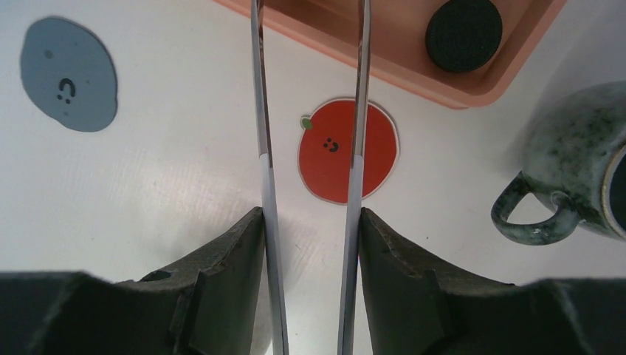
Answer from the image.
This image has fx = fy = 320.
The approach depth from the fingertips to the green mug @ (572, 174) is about 3.5 cm.
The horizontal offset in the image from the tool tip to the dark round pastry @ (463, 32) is 9.7 cm right.
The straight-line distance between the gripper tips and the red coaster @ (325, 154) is 11.9 cm.
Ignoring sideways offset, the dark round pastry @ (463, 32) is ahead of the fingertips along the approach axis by 11.9 cm.
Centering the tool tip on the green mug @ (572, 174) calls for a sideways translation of 15.0 cm right.
